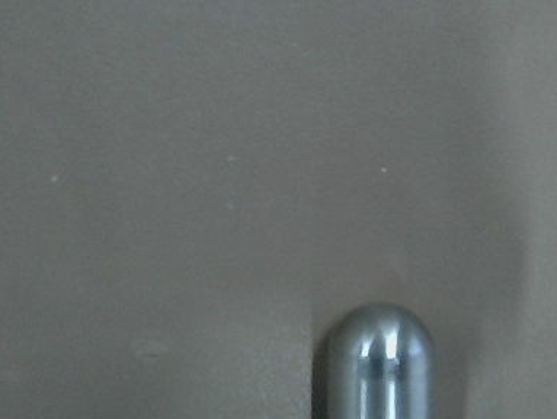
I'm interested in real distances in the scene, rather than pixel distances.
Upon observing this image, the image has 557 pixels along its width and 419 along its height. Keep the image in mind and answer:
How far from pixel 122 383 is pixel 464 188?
3.75 inches

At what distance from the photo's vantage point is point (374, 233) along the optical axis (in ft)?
0.53

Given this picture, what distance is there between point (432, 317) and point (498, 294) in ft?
0.06

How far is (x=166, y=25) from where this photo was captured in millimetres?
148

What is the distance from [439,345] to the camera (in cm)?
17.0

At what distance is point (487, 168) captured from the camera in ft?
0.53

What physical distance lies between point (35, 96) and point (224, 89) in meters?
0.04

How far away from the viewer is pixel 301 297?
0.536 feet

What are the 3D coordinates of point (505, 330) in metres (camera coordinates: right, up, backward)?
(0.058, -0.031, -0.171)

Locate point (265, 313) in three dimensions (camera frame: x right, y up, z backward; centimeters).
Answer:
(-0.3, -2.5, -16.3)

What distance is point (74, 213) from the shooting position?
0.15m

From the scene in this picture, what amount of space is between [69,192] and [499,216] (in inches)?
4.04

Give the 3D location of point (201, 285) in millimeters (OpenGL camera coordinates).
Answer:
(-18, -18, -160)

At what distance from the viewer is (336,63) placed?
15.4 centimetres

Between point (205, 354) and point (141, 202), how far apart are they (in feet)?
0.13

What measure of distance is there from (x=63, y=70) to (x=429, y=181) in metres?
0.09

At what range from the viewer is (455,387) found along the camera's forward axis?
6.80 inches

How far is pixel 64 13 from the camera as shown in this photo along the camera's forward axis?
145mm
